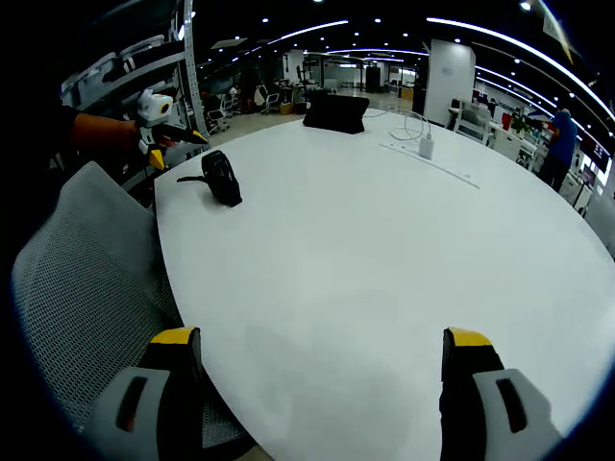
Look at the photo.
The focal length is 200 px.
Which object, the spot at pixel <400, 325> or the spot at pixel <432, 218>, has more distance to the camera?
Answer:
The spot at pixel <432, 218>.
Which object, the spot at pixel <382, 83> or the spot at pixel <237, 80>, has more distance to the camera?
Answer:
The spot at pixel <382, 83>.
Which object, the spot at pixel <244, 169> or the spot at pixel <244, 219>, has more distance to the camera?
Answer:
The spot at pixel <244, 169>.
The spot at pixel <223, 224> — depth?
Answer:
Roughly 30.4 centimeters.
